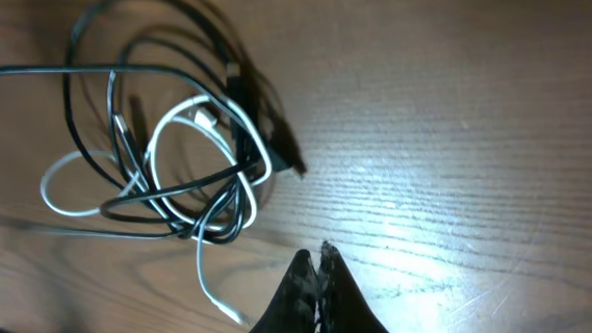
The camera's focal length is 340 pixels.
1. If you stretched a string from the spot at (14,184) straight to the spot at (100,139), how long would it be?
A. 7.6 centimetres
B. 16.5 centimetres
B
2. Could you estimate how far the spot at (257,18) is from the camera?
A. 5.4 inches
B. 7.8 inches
B
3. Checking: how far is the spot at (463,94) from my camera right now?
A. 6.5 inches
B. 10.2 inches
A
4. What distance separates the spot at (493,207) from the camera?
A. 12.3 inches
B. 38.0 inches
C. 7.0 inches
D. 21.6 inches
C
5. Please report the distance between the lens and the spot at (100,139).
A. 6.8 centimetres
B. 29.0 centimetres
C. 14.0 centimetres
B
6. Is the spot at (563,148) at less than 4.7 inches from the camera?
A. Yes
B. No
B
